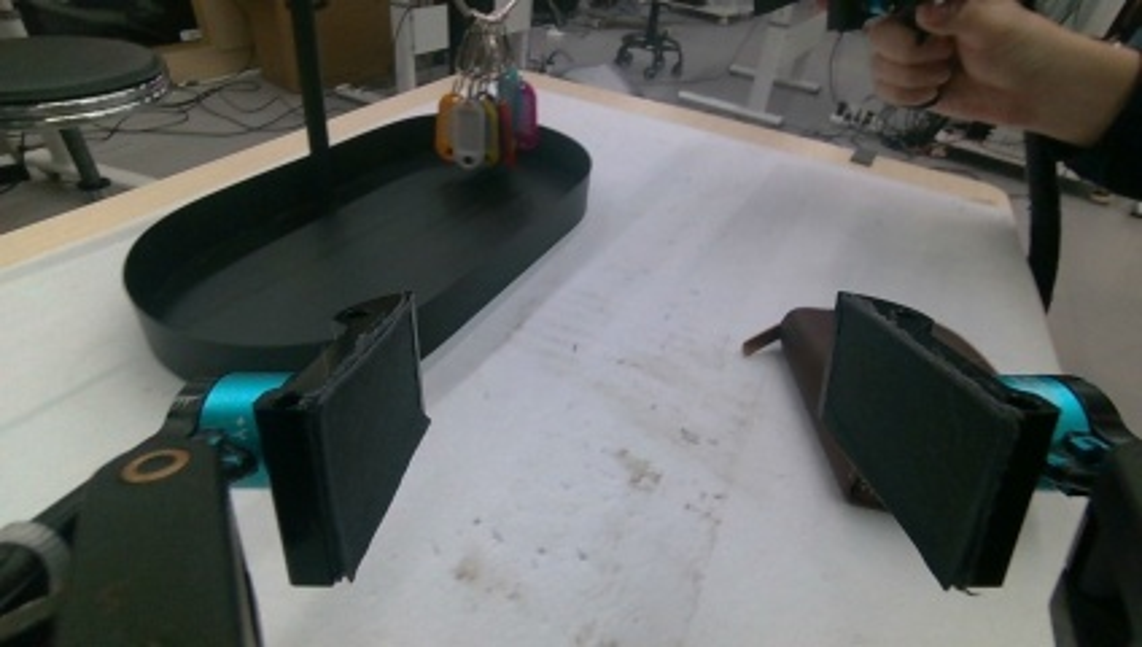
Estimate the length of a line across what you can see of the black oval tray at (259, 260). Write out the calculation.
Actual size ≈ 27.5 cm
Edges: (145, 339), (588, 169)
Apparent size = √((588 − 145)² + (339 − 169)²) = 474 px
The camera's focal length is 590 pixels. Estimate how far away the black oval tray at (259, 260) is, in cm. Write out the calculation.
Distance = focal length × actual size / apparent size = 590 × 27.5 / 474 = 34.2 cm
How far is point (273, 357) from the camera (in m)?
0.229
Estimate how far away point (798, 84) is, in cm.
302.5
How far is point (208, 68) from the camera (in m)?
2.301
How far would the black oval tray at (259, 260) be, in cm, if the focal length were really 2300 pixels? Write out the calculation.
Distance = focal length × actual size / apparent size = 2300 × 27.5 / 474 = 133.4 cm
